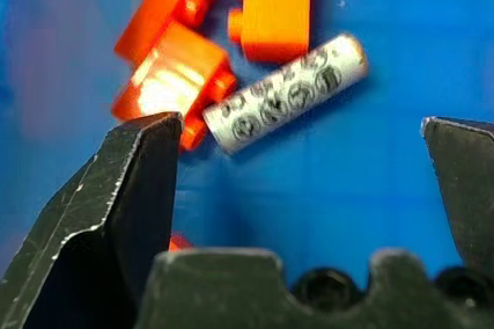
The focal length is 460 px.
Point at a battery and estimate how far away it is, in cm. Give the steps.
Location: (263, 107)
Edge pixels: (212, 135), (362, 51)
Size in the image = sqrt((362 - 212)^2 + (135 - 51)^2) = 172 px
Real size: about 4.5 cm
Depth = focal length * real size / size in the image = 460 * 4.5 / 172 = 12.0 cm
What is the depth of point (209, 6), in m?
0.139
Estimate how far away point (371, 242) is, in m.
0.122
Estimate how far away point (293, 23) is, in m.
0.125
